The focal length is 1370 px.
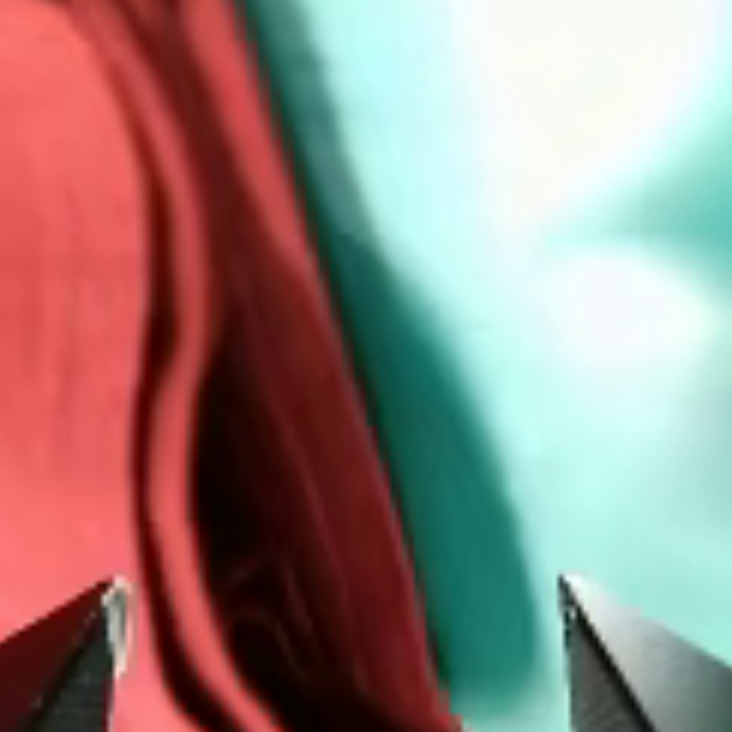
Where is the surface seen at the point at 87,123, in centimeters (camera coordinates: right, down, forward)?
(-4.5, -3.9, 22.1)

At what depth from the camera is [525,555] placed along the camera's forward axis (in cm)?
23.5

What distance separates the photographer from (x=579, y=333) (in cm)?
21.2

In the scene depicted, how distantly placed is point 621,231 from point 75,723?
0.106 metres

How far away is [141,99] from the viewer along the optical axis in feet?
0.702

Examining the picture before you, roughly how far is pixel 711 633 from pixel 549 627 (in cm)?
2.8

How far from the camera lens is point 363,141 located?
0.214 meters

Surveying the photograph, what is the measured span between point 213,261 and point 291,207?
16 millimetres

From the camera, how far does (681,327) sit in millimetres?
204

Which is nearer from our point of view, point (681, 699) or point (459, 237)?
point (681, 699)

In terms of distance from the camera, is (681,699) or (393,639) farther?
(393,639)

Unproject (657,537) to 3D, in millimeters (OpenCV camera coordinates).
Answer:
(46, 27, 221)

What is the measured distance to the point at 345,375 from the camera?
230mm

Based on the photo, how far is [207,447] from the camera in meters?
0.235

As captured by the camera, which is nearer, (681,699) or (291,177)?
(681,699)

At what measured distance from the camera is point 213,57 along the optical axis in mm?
212

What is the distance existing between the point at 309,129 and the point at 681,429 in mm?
73

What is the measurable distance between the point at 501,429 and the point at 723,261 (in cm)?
4.8

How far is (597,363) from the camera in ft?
0.697

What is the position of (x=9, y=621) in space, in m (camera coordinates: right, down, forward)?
(-0.072, 0.052, 0.274)

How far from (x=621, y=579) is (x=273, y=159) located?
8.9 cm
